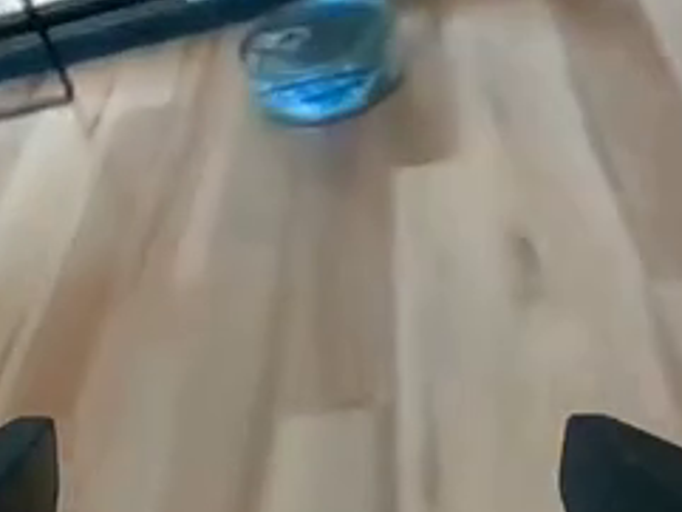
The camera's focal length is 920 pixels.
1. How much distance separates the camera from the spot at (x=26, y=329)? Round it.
Maybe 41 cm.
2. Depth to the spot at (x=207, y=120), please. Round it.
The camera is 52 cm from the spot at (x=207, y=120).
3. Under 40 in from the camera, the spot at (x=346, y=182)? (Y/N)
Y
